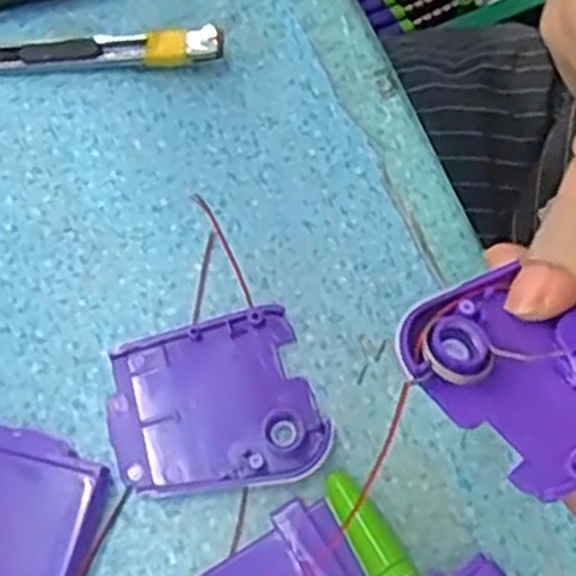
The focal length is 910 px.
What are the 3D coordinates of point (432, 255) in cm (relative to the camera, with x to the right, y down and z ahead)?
(4.9, -1.1, 30.6)

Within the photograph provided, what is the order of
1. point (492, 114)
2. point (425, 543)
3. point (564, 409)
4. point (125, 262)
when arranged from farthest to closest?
1. point (492, 114)
2. point (125, 262)
3. point (425, 543)
4. point (564, 409)

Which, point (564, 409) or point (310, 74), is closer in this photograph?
point (564, 409)

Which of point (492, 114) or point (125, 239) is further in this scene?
point (492, 114)

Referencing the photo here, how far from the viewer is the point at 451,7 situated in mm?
659

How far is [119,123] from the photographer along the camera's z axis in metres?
0.32

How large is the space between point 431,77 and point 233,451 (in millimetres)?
232

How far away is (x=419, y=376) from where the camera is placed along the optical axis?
21.1cm

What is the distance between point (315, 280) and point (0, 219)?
0.11m

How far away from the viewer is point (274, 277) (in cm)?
30.4

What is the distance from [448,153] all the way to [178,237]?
0.557 feet

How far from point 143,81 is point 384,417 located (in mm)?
146

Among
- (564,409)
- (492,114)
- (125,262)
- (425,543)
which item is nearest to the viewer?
(564,409)

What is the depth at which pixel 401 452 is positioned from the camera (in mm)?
284

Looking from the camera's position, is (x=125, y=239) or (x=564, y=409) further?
(x=125, y=239)

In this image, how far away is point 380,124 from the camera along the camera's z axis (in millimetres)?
324

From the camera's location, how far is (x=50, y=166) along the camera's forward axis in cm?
32.0

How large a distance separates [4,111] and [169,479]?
14.5cm

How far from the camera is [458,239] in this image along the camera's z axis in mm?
308

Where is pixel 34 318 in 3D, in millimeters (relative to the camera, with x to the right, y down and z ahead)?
(-81, 9, 301)

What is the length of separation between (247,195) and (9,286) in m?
0.08

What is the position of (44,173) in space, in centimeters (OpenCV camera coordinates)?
(-8.5, -4.0, 31.9)

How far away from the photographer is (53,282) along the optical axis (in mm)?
305
